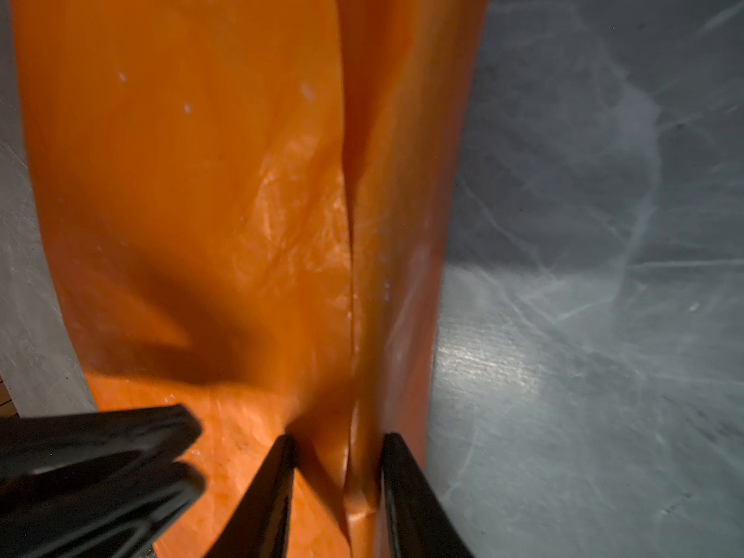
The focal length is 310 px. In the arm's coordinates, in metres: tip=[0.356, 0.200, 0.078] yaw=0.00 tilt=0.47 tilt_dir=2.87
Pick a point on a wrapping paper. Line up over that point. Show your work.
Wrapping paper: at (297, 203)
Going straight down, the gripper lands at: (339, 451)
Error right in the picture ≈ -0.006 m
Error up in the picture ≈ 0.070 m
Picture right, in the arm's axes = (cos(yaw), sin(yaw)) = (cos(0.00), sin(0.00)) = (1.000, 0.000)
Picture up, in the arm's axes = (-sin(yaw), cos(yaw)) = (0.000, 1.000)
Move = error right × picture right + error up × picture up = -0.006 × (1.000, 0.000) + 0.070 × (0.000, 1.000) = (-0.006, 0.070) m
Goal = tip + move = (0.356, 0.200) + (-0.006, 0.070) = (0.350, 0.270) m
Distance to move = √((-0.006)² + 0.070²) = 0.070 m
Lined up before the move (within 0.02 m)? 0.070 ≥ 0.02, so no
